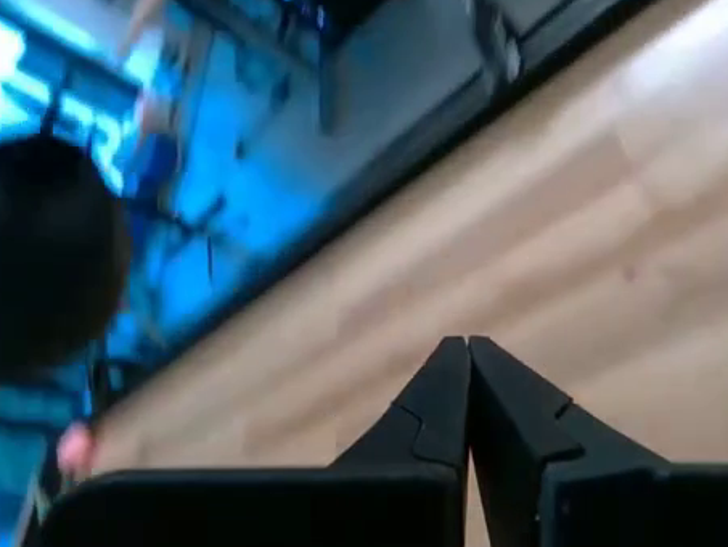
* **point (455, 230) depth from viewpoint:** 33 cm.
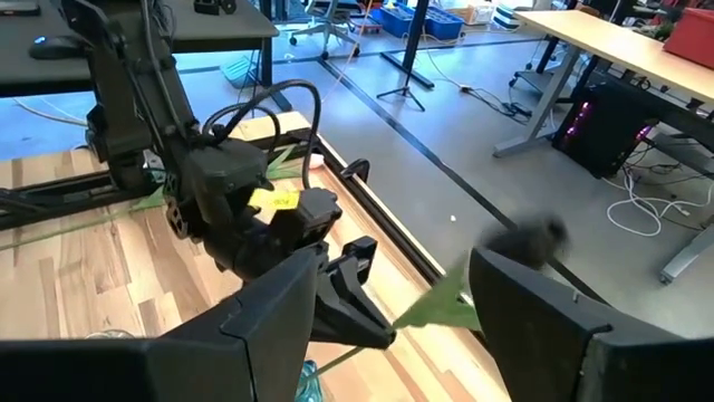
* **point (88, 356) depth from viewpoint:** 3 cm.
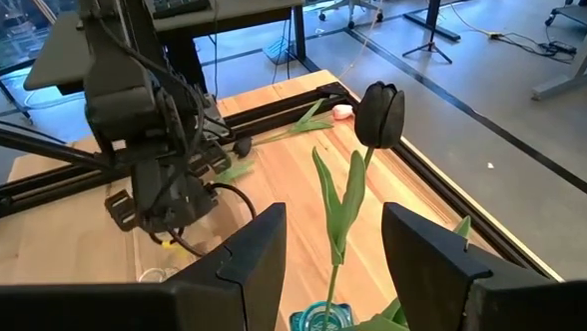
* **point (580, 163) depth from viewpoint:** 168 cm.
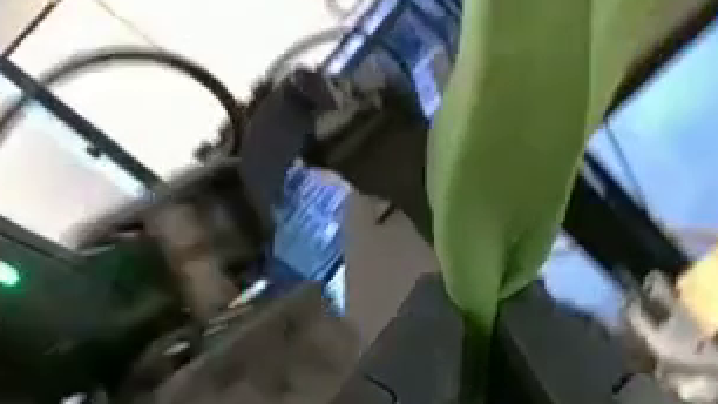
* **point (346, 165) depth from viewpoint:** 58 cm.
